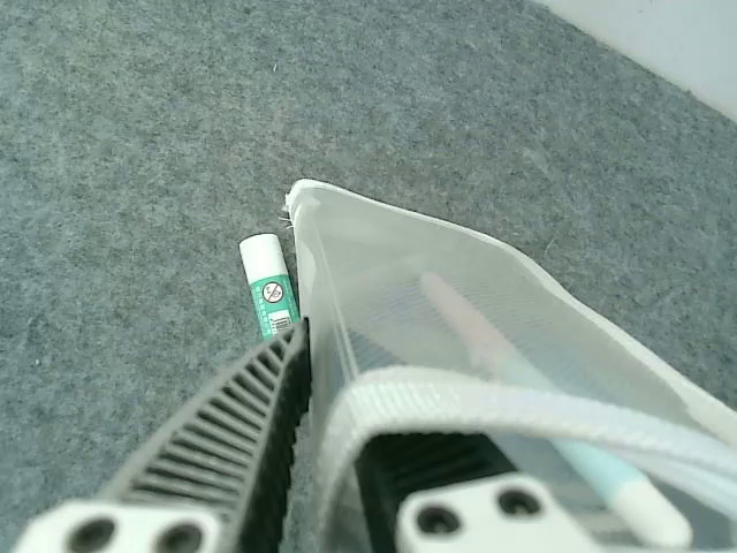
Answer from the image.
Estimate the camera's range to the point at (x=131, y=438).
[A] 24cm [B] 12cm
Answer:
A
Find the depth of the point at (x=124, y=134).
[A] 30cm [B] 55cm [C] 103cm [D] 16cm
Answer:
A
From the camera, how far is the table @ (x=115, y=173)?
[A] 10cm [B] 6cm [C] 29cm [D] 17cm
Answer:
C
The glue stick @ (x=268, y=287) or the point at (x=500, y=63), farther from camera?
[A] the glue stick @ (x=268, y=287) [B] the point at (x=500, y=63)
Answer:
B
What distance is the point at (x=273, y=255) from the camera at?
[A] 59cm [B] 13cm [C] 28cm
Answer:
C
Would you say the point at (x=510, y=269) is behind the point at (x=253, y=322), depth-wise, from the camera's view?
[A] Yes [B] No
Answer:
A
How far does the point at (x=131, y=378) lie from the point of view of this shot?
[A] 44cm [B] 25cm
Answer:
B
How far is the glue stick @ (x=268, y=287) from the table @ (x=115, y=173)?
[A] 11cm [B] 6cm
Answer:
A
